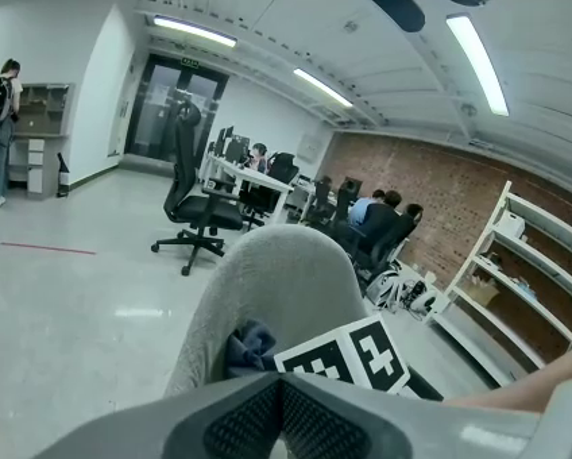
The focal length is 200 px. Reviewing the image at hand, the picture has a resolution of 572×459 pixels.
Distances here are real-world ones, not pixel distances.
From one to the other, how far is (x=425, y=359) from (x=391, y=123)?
4.434 metres

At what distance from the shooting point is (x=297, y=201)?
582.2 centimetres

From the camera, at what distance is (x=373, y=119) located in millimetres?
4034

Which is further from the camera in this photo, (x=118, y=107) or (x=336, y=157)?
(x=336, y=157)

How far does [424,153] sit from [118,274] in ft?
14.809

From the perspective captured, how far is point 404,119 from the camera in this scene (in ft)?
12.038

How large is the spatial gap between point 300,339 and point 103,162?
4.235m

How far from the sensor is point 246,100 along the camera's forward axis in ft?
14.706

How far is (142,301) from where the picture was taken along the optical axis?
0.926 metres

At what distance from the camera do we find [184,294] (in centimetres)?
111.9

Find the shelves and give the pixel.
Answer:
(533, 289)

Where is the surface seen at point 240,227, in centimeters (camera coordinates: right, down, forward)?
(-32.0, -1.9, 144.4)

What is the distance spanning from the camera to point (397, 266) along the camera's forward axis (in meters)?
2.485

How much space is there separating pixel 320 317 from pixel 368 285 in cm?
218.3

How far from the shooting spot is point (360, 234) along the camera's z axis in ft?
6.818

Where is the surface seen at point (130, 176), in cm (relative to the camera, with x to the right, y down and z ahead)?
(-283.0, -110.1, 325.1)

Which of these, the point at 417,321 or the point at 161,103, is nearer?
the point at 417,321

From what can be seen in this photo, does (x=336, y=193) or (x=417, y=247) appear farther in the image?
(x=336, y=193)
